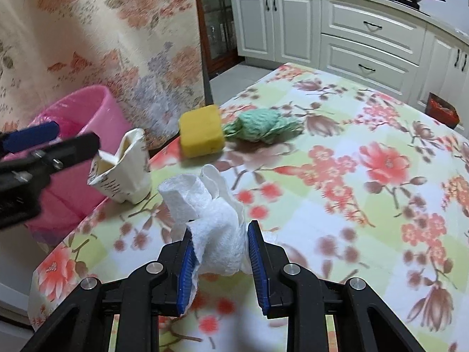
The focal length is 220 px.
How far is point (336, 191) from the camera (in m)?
0.198
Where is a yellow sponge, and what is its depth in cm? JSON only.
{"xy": [202, 136], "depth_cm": 23.5}
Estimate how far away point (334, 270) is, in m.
0.149
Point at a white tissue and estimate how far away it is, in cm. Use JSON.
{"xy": [202, 198], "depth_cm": 12.2}
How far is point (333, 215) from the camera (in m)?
0.183
